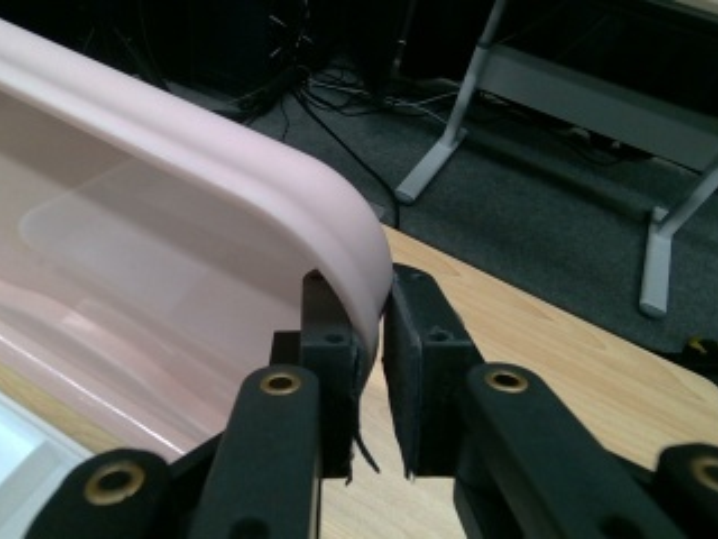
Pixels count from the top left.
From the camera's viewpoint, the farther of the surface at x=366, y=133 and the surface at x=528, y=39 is the surface at x=366, y=133.
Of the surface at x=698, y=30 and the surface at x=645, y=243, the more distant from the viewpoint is the surface at x=645, y=243.
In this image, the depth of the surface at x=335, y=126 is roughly 174 cm.
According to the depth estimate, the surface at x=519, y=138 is 189 cm from the camera.
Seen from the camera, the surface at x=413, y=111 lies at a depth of 187 cm.
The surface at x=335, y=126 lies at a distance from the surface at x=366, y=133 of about 11 cm.
